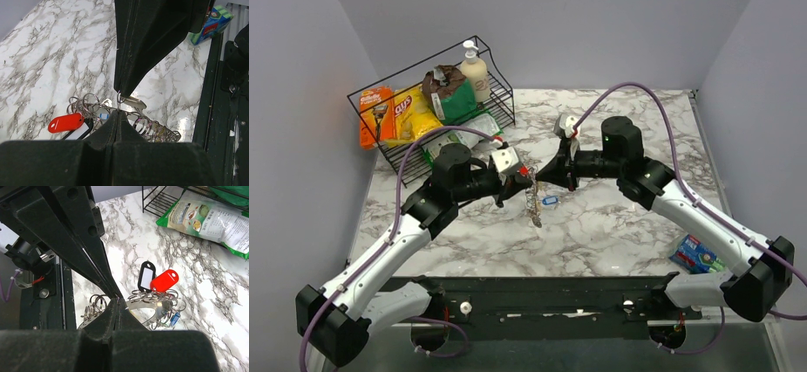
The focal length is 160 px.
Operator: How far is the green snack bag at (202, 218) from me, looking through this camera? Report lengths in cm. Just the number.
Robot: 42.3
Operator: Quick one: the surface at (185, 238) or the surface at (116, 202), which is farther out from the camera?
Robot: surface at (116, 202)
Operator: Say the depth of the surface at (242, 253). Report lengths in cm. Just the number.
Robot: 38.5
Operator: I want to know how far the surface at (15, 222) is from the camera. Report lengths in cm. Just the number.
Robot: 11.5
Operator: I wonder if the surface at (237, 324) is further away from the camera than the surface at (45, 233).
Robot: yep
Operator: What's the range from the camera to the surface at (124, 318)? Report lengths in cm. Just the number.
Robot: 9.4
